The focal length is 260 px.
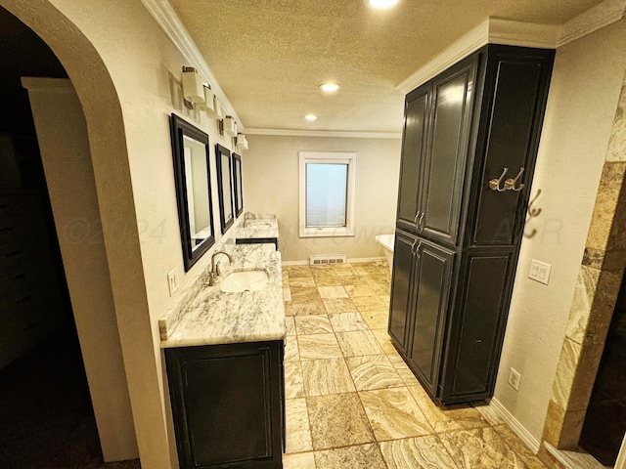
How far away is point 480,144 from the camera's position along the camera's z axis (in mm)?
1453

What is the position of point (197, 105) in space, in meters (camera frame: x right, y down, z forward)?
(-0.72, -0.81, 1.62)

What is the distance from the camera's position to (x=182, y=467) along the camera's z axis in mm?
1337

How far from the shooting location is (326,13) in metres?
1.24

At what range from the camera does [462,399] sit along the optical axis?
1.83m

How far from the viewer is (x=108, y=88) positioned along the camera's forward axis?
0.89m

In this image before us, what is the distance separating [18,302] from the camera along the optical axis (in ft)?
7.36

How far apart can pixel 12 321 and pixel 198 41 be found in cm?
270

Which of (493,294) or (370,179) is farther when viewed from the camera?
(370,179)

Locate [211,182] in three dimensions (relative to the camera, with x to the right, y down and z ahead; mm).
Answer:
(-844, -436, 2170)

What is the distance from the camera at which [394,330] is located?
2477 millimetres

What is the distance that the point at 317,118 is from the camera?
3.54 metres

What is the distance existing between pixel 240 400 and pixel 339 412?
87cm

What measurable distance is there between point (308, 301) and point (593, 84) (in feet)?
10.1

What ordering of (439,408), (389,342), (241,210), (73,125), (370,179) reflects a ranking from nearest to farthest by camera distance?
(73,125)
(439,408)
(389,342)
(241,210)
(370,179)

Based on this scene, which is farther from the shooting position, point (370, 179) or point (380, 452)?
point (370, 179)

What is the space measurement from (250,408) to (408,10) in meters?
2.07

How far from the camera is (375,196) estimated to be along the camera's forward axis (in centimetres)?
489

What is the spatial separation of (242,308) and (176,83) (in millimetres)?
1299

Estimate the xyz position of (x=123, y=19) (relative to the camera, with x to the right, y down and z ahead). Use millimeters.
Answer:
(-694, -790, 954)

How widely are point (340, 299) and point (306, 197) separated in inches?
79.4

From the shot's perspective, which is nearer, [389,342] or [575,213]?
[575,213]

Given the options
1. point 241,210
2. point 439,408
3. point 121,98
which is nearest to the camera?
point 121,98
